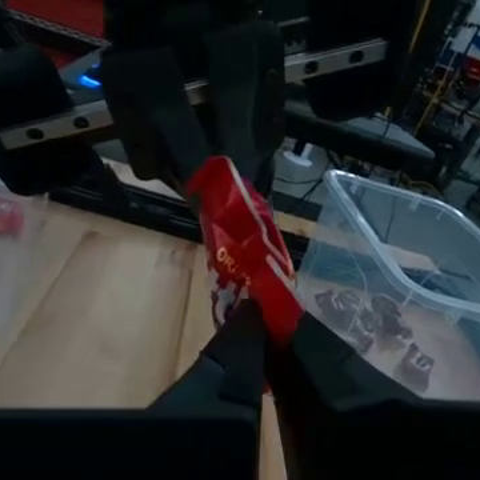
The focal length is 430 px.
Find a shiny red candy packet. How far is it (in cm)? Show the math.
Location: (252, 272)
Edges: (208, 258), (283, 242)
Size in the image = √((283 − 208)² + (258 − 242)²) = 77 px
Real size ≈ 1.9 cm
Distance from the camera = focal length × real size / size in the image = 430 × 1.9 / 77 = 10.6 cm
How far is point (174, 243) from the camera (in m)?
0.57
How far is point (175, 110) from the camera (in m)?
0.16
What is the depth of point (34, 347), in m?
0.36
